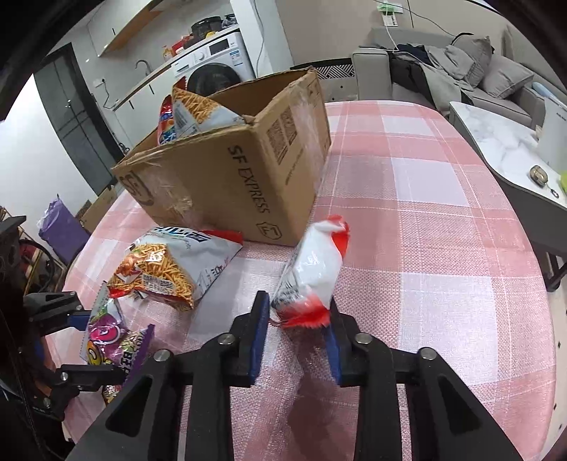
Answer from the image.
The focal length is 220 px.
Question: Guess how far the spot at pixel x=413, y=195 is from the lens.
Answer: 20.7 centimetres.

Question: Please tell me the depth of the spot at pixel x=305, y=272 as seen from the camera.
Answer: 9.5 centimetres.

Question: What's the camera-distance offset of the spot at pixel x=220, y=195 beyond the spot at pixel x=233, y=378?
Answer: 10.2 centimetres.

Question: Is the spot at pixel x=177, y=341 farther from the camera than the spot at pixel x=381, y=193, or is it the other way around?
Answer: The spot at pixel x=381, y=193.

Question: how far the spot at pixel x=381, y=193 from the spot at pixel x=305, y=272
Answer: 16.7 centimetres.

